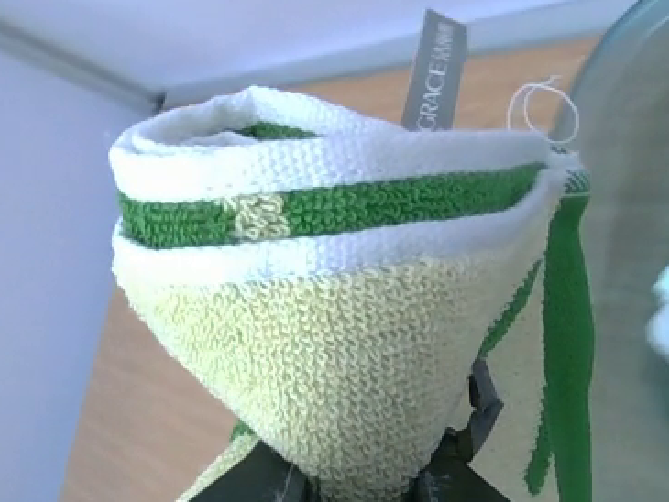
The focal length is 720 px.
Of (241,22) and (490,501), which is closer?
(490,501)

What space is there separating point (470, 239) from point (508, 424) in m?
0.05

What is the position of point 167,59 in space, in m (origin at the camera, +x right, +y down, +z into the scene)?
(-0.170, -0.195, 0.771)

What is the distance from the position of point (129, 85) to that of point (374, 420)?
0.84 m

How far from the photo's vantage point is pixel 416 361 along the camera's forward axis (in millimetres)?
98

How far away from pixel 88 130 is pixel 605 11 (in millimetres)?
617

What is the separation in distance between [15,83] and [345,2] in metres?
0.44

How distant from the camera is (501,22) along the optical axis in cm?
47.9

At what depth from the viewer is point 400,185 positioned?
97 millimetres

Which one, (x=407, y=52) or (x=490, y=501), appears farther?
(x=407, y=52)

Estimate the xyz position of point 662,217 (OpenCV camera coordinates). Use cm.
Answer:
(16.9, -1.7, 36.3)

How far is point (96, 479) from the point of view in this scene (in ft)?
2.45

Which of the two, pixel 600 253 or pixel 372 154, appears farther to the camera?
pixel 600 253

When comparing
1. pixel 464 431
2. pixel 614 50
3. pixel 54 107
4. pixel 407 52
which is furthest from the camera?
pixel 54 107

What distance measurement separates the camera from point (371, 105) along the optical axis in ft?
1.85

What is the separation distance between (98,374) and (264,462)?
0.76m

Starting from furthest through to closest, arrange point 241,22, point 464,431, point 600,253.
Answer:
point 241,22 → point 600,253 → point 464,431

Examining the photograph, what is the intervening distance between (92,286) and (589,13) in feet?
2.12

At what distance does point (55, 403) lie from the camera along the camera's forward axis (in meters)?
0.85

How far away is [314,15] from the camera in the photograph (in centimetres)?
57.3

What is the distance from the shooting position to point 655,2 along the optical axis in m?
0.39

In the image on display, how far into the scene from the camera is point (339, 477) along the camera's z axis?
10.0 cm

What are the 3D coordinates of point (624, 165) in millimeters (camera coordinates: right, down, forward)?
(158, -46, 388)
